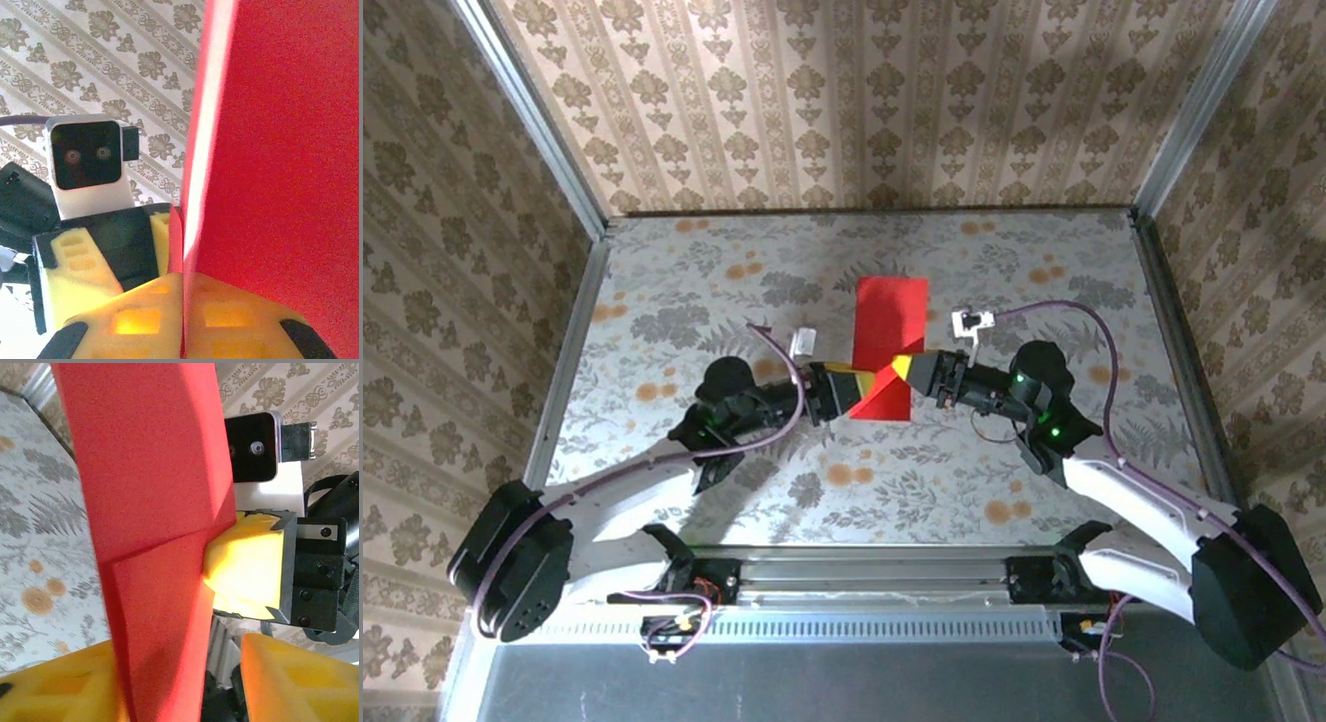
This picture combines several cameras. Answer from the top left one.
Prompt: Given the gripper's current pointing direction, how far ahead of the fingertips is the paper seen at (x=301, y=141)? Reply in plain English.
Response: Ignoring sideways offset, the paper seen at (x=301, y=141) is ahead of the fingertips along the approach axis by 7.0 cm.

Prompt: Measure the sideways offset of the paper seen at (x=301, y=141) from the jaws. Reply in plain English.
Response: Measured sideways from the fingers, the position of the paper seen at (x=301, y=141) is 5.9 cm right.

